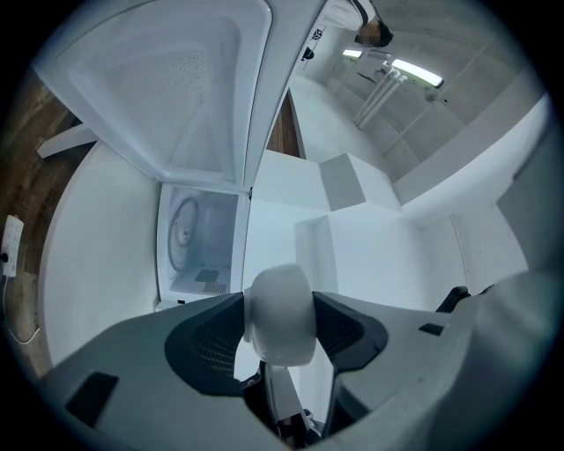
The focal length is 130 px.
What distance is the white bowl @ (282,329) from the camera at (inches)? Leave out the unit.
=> 3.4
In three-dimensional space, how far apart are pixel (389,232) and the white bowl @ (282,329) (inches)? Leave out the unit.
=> 46.6
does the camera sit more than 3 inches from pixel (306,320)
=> Yes.
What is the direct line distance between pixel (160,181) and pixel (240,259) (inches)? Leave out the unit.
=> 10.8
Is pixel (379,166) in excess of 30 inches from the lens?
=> Yes.
